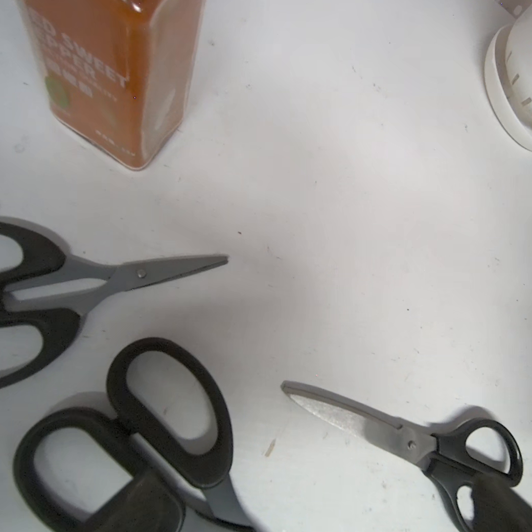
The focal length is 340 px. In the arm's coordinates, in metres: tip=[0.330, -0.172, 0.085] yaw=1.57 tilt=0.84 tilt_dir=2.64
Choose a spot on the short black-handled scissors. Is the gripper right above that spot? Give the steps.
Short black-handled scissors: pixel (436, 451)
Spot straight below the gripper: (241, 448)
Gap right in the image ≈ 0.116 m
Gap up in the image ≈ -0.009 m
Image right, in the arm's axes = (cos(yaw), sin(yaw)) = (cos(1.57), sin(1.57)) = (0.001, 1.000)
Image up, in the arm's axes = (-sin(yaw), cos(yaw)) = (-1.000, 0.001)
Move = gap right × image right + gap up × image up = 0.116 × (0.001, 1.000) + (-0.009) × (-1.000, 0.001) = (0.009, 0.116) m
Target = tip + move = (0.330, -0.172) + (0.009, 0.116) = (0.339, -0.056) m
Distance to move = √(0.009² + 0.116²) = 0.116 m
Lined up (within 0.02 m)? 0.116 ≥ 0.02, so no
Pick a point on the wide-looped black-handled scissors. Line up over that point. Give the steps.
Wide-looped black-handled scissors: pixel (54, 313)
Spot straight below the gripper: (241, 448)
Gap right in the image ≈ -0.077 m
Gap up in the image ≈ 0.053 m
Image right, in the arm's axes = (cos(yaw), sin(yaw)) = (cos(1.57), sin(1.57)) = (0.001, 1.000)
Image up, in the arm's axes = (-sin(yaw), cos(yaw)) = (-1.000, 0.001)
Move = gap right × image right + gap up × image up = -0.077 × (0.001, 1.000) + 0.053 × (-1.000, 0.001) = (-0.053, -0.077) m
Target = tip + move = (0.330, -0.172) + (-0.053, -0.077) = (0.277, -0.249) m
Distance to move = √((-0.053)² + (-0.077)²) = 0.093 m
Lined up to begin with (within 0.02 m)? 0.093 ≥ 0.02, so no
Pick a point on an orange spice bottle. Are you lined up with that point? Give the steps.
Orange spice bottle: pixel (113, 44)
Spot straight below the gripper: (241, 448)
Gap right in the image ≈ -0.063 m
Gap up in the image ≈ 0.120 m
Image right, in the arm's axes = (cos(yaw), sin(yaw)) = (cos(1.57), sin(1.57)) = (0.001, 1.000)
Image up, in the arm's axes = (-sin(yaw), cos(yaw)) = (-1.000, 0.001)
Move = gap right × image right + gap up × image up = -0.063 × (0.001, 1.000) + 0.120 × (-1.000, 0.001) = (-0.120, -0.063) m
Target = tip + move = (0.330, -0.172) + (-0.120, -0.063) = (0.210, -0.235) m
Distance to move = √((-0.120)² + (-0.063)²) = 0.136 m
Lined up (within 0.02 m)? 0.136 ≥ 0.02, so no
